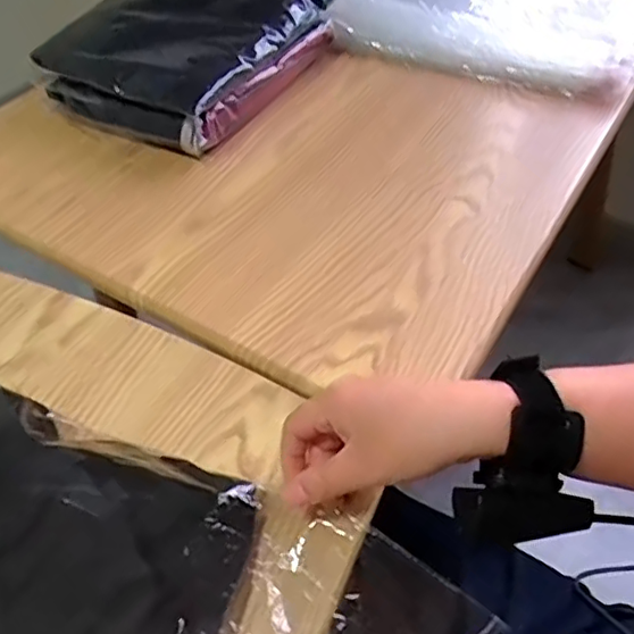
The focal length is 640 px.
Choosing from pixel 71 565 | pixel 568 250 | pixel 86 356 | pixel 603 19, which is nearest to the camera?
pixel 71 565

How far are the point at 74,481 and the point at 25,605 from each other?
0.213ft

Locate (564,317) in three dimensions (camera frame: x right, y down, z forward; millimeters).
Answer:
(606, 1, 1566)

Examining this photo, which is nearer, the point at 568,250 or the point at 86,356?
the point at 86,356

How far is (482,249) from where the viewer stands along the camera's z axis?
53.0 cm

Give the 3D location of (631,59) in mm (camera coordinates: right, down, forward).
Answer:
(342, -280, 687)

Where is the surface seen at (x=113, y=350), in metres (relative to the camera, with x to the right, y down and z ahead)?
(-0.152, 0.025, 0.477)

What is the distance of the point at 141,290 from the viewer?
513 mm

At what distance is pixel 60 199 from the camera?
587 millimetres

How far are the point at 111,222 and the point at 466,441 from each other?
0.383 metres

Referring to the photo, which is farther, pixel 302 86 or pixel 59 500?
pixel 302 86

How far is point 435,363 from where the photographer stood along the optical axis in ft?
1.489

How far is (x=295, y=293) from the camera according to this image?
1.645 ft

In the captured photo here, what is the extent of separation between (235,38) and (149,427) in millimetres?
400

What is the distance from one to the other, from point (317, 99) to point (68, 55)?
258 millimetres

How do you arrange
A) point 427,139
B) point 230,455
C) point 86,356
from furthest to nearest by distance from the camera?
1. point 427,139
2. point 86,356
3. point 230,455

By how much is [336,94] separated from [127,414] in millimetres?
430

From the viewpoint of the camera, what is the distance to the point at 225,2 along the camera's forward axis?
0.672m

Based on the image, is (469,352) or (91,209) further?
(91,209)

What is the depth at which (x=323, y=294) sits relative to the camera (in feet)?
1.643

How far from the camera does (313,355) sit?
46.4cm

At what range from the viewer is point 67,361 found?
472 mm

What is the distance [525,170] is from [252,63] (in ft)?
0.938
